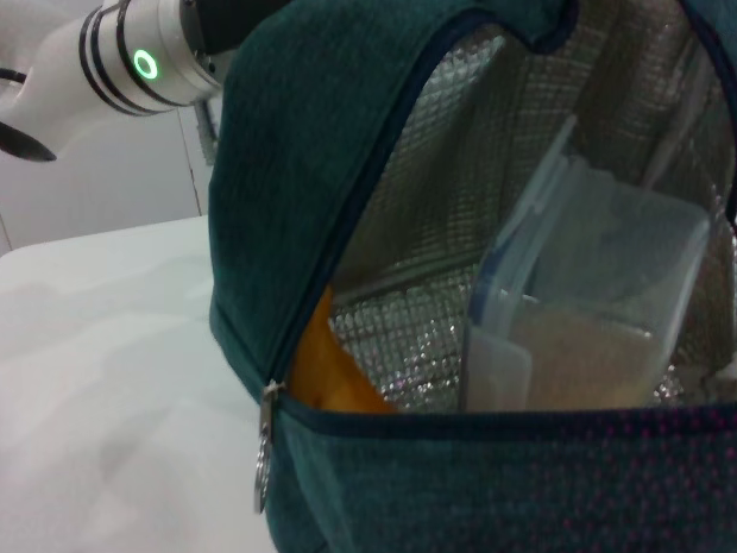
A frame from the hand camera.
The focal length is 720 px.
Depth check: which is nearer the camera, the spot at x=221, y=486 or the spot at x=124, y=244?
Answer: The spot at x=221, y=486
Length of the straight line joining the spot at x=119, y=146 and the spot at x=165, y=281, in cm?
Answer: 77.2cm
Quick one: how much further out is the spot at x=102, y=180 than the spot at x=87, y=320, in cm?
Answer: 76.3cm
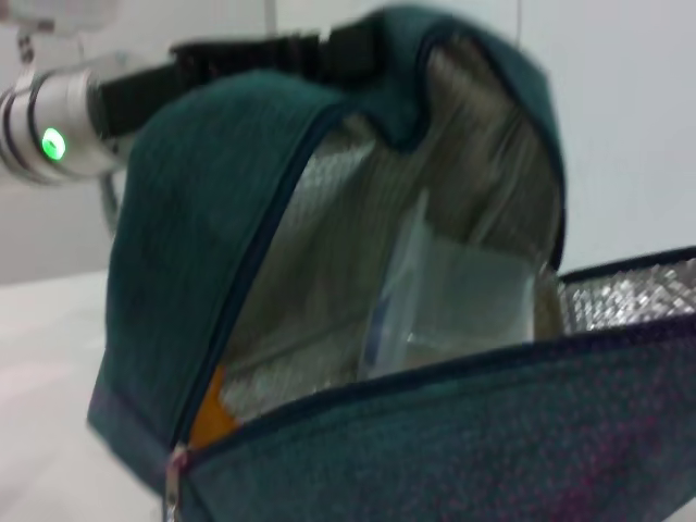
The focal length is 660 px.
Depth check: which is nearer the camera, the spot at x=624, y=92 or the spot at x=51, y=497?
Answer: The spot at x=51, y=497
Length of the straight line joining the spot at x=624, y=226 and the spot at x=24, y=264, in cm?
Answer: 109.9cm
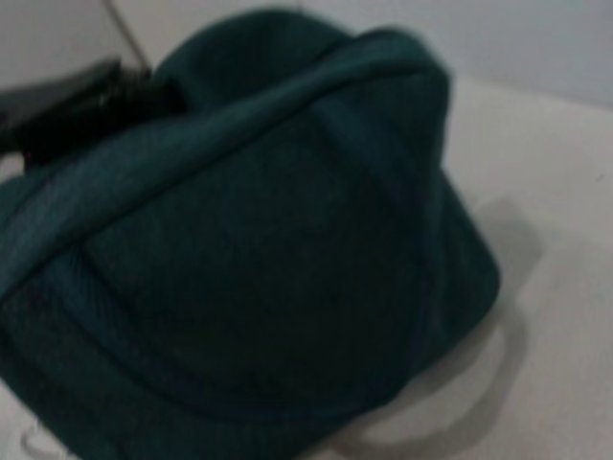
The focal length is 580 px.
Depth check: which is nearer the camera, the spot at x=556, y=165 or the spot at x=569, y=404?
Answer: The spot at x=569, y=404
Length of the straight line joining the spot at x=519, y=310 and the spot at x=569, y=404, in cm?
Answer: 6.8cm
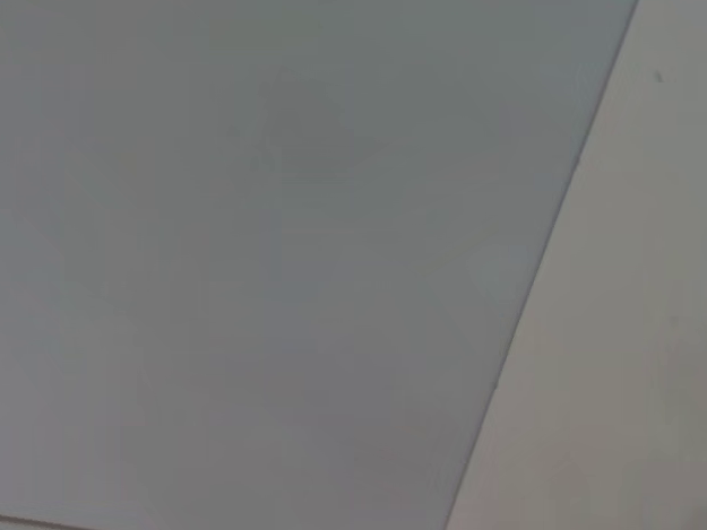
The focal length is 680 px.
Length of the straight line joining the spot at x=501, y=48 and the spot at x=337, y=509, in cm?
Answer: 28.6cm
